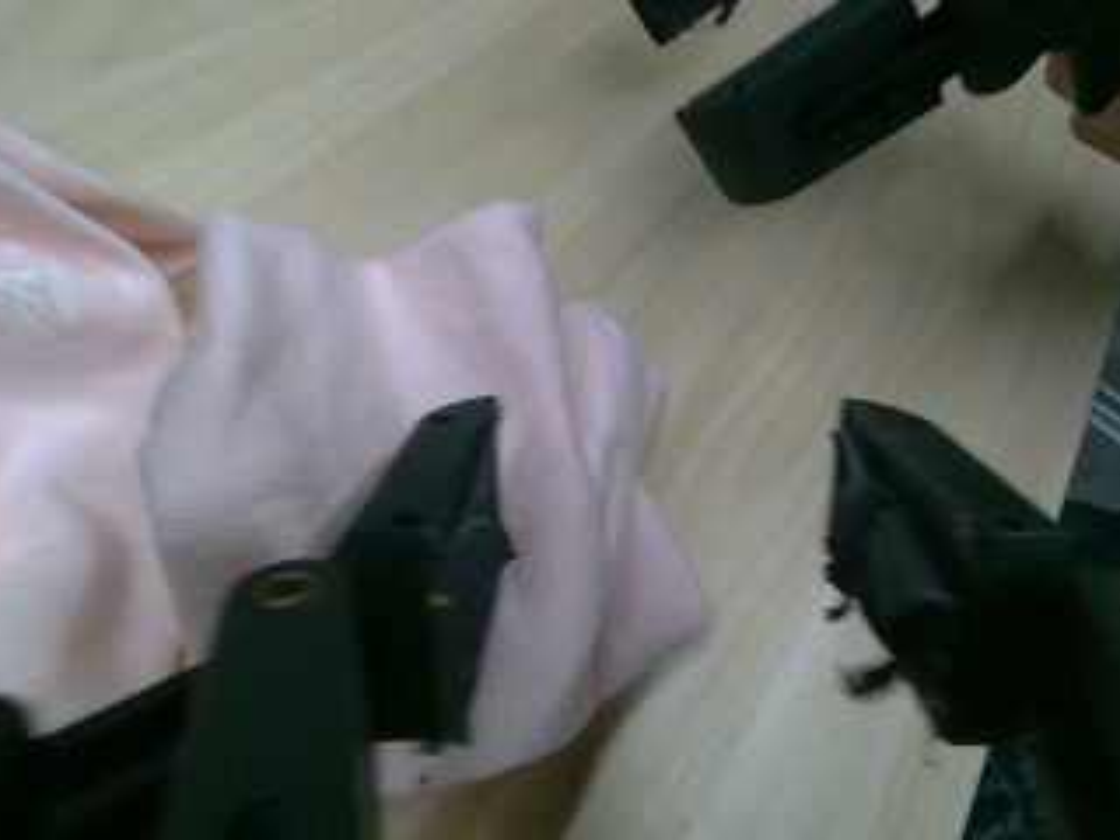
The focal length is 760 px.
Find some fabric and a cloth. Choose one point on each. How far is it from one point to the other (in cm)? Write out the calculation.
Fabric: pixel (22, 337), depth ≈ 12.2 cm
Cloth: pixel (348, 341), depth ≈ 10.5 cm
Offset in the image plane ≈ 5.9 cm
Depth offset = 12.2 − 10.5 = 1.7 cm
Distance = √(offset in the image plane² + depth offset²) = √(5.9² + 1.7²) = 6.1 cm
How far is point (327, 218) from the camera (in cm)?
17.0
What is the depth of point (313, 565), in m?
0.07
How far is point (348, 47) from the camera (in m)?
0.20
